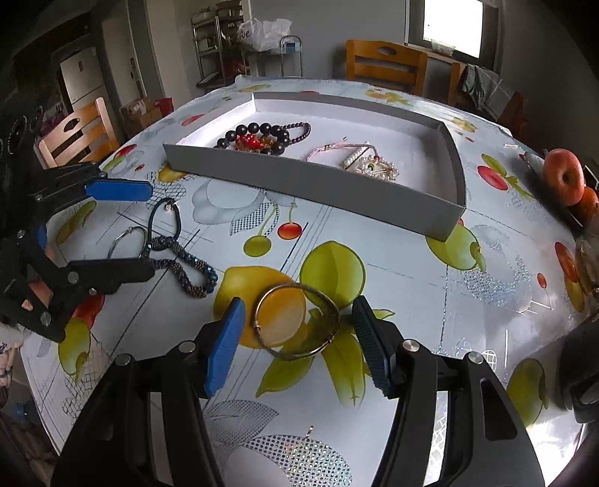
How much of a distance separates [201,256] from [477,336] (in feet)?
0.65

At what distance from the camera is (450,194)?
16.7 centimetres

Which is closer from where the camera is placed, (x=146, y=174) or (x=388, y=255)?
(x=388, y=255)

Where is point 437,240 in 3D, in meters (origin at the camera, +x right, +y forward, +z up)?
(0.110, 0.156, 0.004)

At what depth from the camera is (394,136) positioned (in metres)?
0.26

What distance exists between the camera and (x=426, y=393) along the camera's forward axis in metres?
0.05

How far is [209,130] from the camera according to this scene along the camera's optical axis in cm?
26.6

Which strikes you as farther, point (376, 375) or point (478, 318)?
point (478, 318)

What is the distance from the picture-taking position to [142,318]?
0.416ft

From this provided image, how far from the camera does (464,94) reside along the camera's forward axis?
0.67m

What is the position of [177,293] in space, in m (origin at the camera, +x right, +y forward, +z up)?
(-0.080, 0.139, -0.032)

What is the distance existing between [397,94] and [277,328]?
1.856ft

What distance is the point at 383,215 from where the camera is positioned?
16.4 cm

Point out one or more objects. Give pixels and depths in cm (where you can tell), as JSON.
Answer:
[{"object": "black bead bracelet", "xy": [258, 129]}, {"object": "white fridge", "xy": [80, 80]}, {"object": "round table", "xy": [374, 239], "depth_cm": 16.0}, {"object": "shallow grey tray", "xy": [321, 187], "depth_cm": 16.9}, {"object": "gold bangle", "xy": [297, 321]}, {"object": "plastic bag", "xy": [261, 32]}]

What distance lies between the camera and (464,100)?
692mm

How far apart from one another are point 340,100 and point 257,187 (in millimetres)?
193

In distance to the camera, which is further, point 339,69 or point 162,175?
point 339,69

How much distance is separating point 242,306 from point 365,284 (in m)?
0.07
